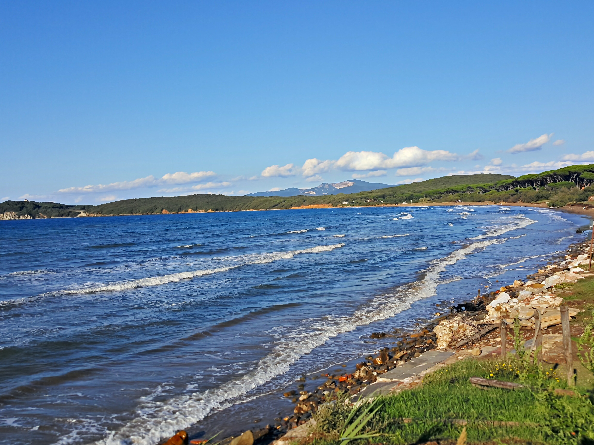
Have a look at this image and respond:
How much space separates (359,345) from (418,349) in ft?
6.11

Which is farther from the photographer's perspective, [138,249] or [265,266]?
[138,249]

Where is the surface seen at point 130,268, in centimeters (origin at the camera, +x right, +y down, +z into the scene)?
(-1122, 312, 3185)

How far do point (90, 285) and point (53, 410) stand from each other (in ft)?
52.4

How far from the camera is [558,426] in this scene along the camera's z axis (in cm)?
459

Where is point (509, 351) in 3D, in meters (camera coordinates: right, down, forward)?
(4.72, 2.87, 9.76)

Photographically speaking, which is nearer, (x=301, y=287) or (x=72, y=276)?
(x=301, y=287)

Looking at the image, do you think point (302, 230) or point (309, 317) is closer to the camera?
point (309, 317)

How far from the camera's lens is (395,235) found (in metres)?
50.8

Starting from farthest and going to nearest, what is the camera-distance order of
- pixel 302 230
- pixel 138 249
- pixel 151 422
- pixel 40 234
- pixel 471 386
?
pixel 40 234 → pixel 302 230 → pixel 138 249 → pixel 151 422 → pixel 471 386

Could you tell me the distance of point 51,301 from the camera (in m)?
21.0

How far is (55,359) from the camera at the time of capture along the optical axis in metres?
13.3

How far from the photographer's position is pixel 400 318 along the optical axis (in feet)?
53.1

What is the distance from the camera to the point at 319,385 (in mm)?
10512

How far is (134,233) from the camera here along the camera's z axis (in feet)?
235

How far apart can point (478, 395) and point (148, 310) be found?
14523 mm

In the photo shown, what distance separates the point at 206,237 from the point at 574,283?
47.3 metres

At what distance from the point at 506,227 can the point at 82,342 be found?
51.9 m

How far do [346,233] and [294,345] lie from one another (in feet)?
148

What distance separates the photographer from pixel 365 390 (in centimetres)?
941

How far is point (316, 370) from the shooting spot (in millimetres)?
11526

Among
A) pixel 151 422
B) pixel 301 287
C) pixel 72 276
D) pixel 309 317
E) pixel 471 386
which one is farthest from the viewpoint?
pixel 72 276

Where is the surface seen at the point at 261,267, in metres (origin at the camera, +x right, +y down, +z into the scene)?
(-2.20, 2.89, 29.44)
